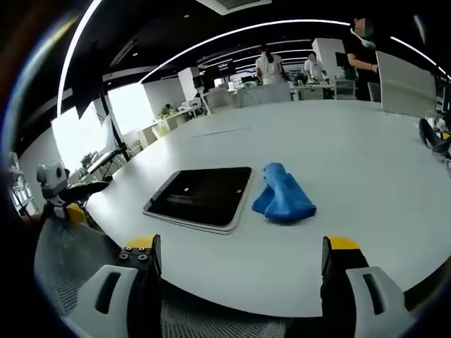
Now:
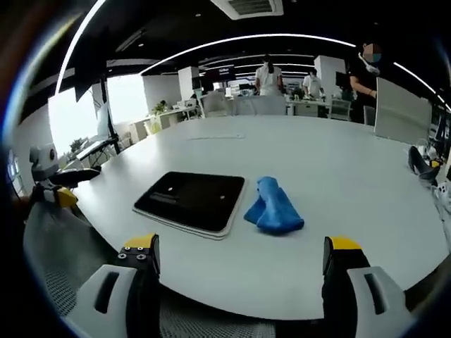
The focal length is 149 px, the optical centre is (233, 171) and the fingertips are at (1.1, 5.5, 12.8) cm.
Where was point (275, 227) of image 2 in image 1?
[284, 216]
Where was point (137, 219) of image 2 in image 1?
[147, 222]
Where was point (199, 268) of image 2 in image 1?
[207, 265]
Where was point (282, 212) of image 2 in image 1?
[292, 199]
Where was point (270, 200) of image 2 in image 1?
[278, 187]
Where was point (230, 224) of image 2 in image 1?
[237, 216]
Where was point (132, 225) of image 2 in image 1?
[144, 228]
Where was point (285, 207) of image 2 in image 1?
[294, 193]
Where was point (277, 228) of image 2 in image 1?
[286, 216]
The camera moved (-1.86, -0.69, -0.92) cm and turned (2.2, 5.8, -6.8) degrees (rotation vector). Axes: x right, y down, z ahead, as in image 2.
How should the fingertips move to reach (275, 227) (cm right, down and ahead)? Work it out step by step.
Match in image 1: (284, 216)
Lens distortion: small
Without the rotation = (284, 216) rotated by (-2.2, -5.8, 6.8) degrees = (262, 226)
Parallax in x = 262 - 275 = -13 px
Pixels from centre = 262 - 233 = 29 px
Depth = (focal length * move right - pixels from centre * move ahead) / parallax = (149 * (-1.86) - 29 * (-0.92)) / (-13) = (-277.14 - (-26.68)) / (-13) = -250.46 / (-13) = 19.3 cm
Right of the camera: about 5.8 cm
Down from the camera: about 7.9 cm
Offset = (right, down, depth) - fingertips = (5.8, 7.9, 19.3) - (1.1, 5.5, 12.8) = (4.7, 2.4, 6.5) cm
Would closing now pinch that exact spot? no
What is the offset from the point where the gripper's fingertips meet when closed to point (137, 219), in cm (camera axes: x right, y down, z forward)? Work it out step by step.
Match in image 1: (147, 222)
Lens distortion: too large to triangulate
Depth: about 24.6 cm
Right of the camera: about -19.8 cm
Down from the camera: about 9.9 cm
Offset = (right, down, depth) - fingertips = (-19.8, 9.9, 24.6) - (1.1, 5.5, 12.8) = (-20.9, 4.4, 11.8) cm
Would closing now pinch that exact spot? no
